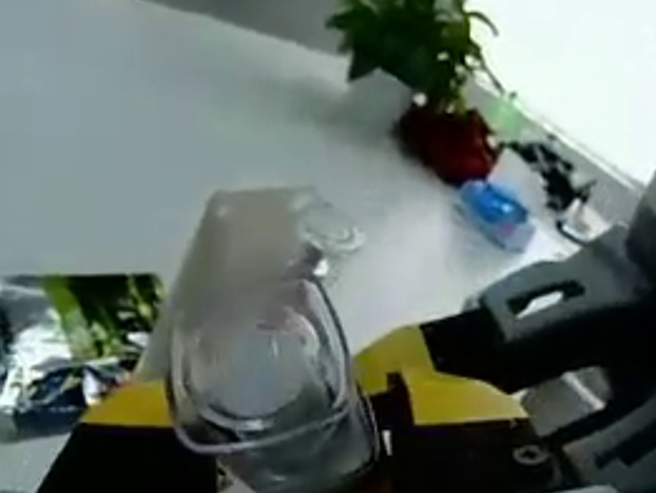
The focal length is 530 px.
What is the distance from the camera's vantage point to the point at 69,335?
0.984ft

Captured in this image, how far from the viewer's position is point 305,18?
2698mm

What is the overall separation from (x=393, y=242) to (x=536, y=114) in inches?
72.11

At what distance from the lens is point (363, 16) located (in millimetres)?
1040

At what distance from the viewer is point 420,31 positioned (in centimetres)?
100.7

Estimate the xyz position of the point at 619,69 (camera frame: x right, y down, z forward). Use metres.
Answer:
(1.279, -0.702, 1.966)

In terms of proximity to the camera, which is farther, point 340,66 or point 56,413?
point 340,66

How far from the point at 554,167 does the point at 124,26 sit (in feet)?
3.85

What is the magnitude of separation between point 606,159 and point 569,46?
0.52m

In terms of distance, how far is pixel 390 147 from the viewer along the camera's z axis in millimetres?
1078

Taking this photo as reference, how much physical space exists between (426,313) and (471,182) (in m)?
0.44

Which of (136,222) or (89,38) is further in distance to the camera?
(89,38)

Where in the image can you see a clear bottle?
(262,371)

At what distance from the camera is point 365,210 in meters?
0.72

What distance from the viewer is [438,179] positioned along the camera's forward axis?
1045 millimetres

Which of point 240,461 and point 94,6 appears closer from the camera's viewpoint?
point 240,461

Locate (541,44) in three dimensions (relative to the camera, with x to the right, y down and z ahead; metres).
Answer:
(0.978, -0.864, 2.132)

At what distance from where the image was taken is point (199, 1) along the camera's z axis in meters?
3.00
